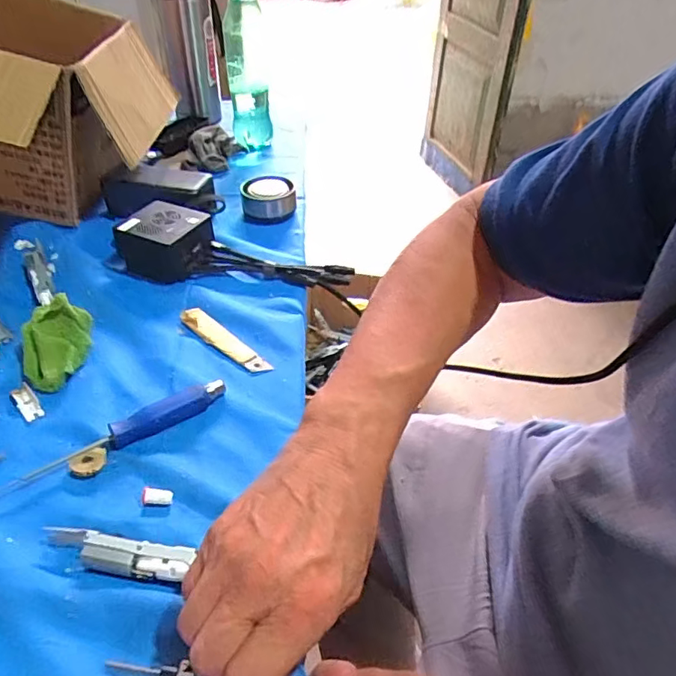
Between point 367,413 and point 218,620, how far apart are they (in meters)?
0.124

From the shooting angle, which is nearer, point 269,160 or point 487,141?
point 269,160

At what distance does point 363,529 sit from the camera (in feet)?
0.866

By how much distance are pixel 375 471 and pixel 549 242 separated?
173mm

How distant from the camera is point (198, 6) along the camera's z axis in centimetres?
76.3

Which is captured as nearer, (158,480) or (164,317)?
(158,480)

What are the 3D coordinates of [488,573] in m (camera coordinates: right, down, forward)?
(0.114, 0.179, 0.403)

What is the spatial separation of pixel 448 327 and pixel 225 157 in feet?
1.740

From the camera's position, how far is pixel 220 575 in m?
0.243

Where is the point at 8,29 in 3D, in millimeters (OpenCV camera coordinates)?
(-433, -405, 668)

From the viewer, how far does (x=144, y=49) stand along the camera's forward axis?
25.61 inches

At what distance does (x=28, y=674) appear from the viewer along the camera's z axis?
267mm

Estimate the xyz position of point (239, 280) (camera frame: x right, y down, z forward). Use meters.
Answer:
(-0.103, -0.060, 0.539)

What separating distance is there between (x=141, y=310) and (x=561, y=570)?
407mm

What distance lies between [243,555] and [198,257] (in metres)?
0.367

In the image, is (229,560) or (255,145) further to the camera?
(255,145)

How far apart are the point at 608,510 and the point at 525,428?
168 millimetres

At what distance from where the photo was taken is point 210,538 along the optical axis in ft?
0.863

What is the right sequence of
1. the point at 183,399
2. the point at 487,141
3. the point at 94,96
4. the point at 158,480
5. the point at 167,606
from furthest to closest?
the point at 487,141
the point at 94,96
the point at 183,399
the point at 158,480
the point at 167,606

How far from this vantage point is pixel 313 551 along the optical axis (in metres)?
0.242

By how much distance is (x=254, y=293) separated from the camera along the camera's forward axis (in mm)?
528

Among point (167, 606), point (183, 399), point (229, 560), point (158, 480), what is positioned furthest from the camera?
point (183, 399)

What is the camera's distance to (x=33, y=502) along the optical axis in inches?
13.47
